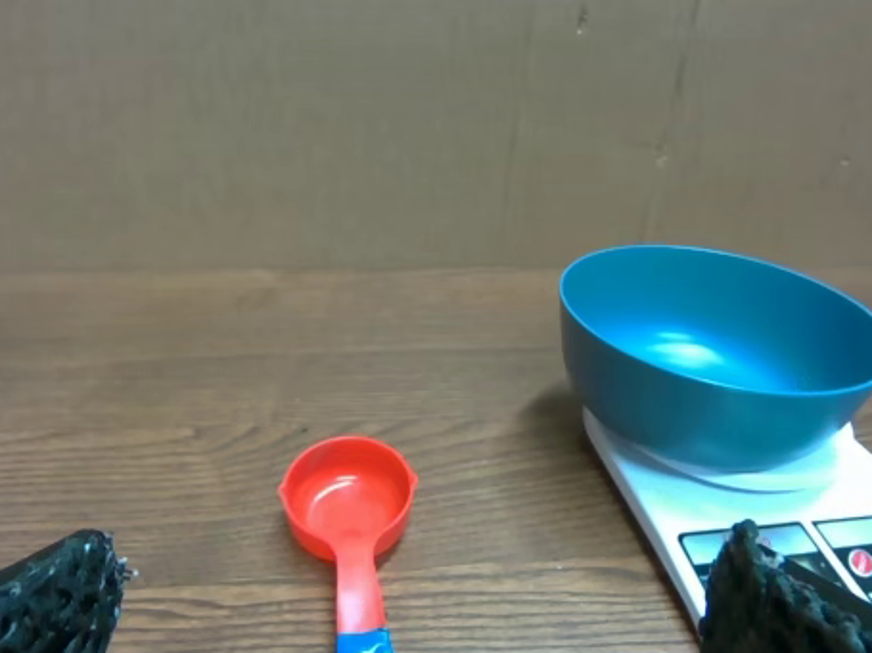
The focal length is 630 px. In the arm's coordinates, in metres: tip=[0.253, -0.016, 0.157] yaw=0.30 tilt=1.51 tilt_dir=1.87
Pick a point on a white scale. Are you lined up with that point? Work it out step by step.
White scale: pixel (836, 514)
Spot straight below the gripper: below the image
Error right in the image ≈ 0.217 m
Error up in the image ≈ 0.163 m
Image right, in the arm's axes = (cos(yaw), sin(yaw)) = (cos(0.30), sin(0.30)) = (0.955, 0.296)
Image up, in the arm's axes = (-sin(yaw), cos(yaw)) = (-0.296, 0.955)
Move = error right × image right + error up × image up = 0.217 × (0.955, 0.296) + 0.163 × (-0.296, 0.955) = (0.159, 0.220) m
Goal = tip + move = (0.253, -0.016) + (0.159, 0.220) = (0.412, 0.204) m
Length of the move = √(0.159² + 0.220²) = 0.271 m
Lined up (within 0.02 m)? 0.271 ≥ 0.02, so no
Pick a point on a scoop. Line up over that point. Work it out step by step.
Scoop: pixel (351, 479)
Spot straight below the gripper: below the image
Error right in the image ≈ -0.030 m
Error up in the image ≈ 0.187 m
Image right, in the arm's axes = (cos(yaw), sin(yaw)) = (cos(0.30), sin(0.30)) = (0.955, 0.296)
Image up, in the arm's axes = (-sin(yaw), cos(yaw)) = (-0.296, 0.955)
Move = error right × image right + error up × image up = -0.030 × (0.955, 0.296) + 0.187 × (-0.296, 0.955) = (-0.084, 0.170) m
Goal = tip + move = (0.253, -0.016) + (-0.084, 0.170) = (0.169, 0.154) m
Length of the move = √((-0.084)² + 0.170²) = 0.190 m
Lined up to begin with (within 0.02 m)? 0.190 ≥ 0.02, so no
